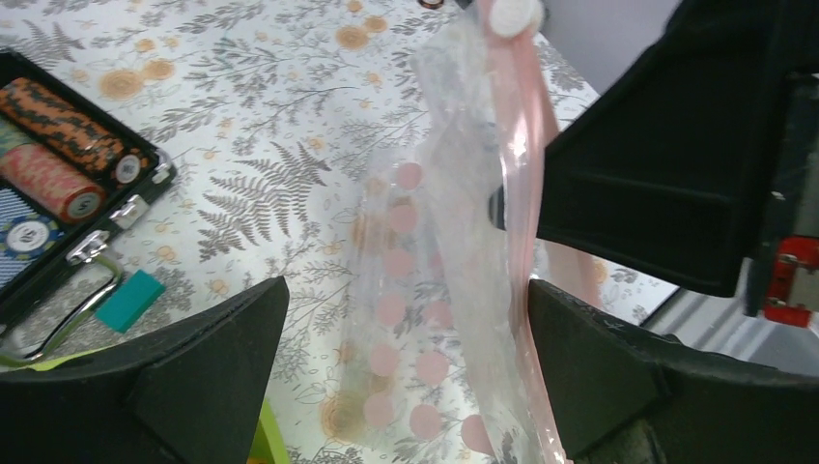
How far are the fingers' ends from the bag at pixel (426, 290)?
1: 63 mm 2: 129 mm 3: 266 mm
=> 3
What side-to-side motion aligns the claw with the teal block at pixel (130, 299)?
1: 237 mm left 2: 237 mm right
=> 1
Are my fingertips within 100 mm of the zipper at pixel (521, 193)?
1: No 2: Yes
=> 2
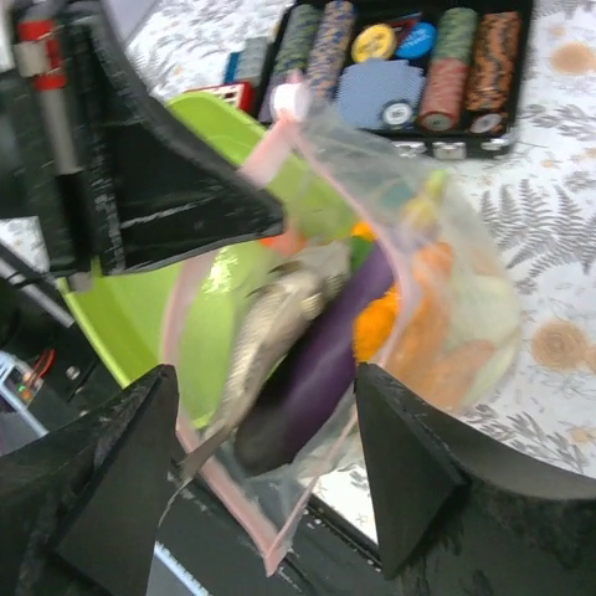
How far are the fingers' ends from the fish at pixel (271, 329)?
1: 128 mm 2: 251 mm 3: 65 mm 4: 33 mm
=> 1
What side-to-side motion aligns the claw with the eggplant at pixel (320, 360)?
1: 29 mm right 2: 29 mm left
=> 1
